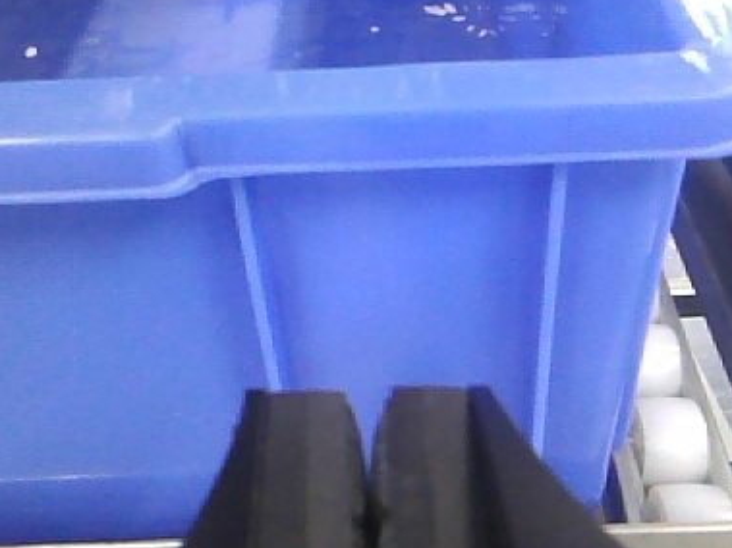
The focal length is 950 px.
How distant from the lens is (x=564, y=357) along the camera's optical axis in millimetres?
246

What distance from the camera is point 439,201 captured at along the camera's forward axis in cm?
21.1

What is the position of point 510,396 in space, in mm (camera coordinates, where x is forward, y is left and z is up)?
(257, -38, -32)

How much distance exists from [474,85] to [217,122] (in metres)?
0.050

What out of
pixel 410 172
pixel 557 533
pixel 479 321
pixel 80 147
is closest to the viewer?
pixel 557 533

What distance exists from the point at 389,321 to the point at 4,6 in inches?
18.19

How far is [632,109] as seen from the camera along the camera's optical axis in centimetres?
17.8

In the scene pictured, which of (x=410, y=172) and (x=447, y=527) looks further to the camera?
(x=410, y=172)

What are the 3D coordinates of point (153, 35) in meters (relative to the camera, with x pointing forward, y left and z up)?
(0.559, 0.126, 0.142)

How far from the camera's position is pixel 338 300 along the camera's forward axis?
0.232 metres

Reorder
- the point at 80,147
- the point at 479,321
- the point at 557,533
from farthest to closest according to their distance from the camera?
the point at 479,321 → the point at 80,147 → the point at 557,533

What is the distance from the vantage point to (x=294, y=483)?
94 millimetres

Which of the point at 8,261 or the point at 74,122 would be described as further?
the point at 8,261

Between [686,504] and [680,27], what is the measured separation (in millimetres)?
191

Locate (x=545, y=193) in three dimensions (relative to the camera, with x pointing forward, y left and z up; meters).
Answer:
(0.208, -0.039, 0.018)

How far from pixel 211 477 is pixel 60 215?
0.331 feet

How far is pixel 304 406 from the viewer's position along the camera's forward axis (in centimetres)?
10.7

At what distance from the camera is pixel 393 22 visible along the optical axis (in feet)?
1.816

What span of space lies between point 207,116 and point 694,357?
10.94 inches

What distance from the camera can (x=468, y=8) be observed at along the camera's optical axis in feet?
1.836

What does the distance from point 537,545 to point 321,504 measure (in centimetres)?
2.1

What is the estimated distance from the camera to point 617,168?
0.203 m

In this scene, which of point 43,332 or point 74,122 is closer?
point 74,122
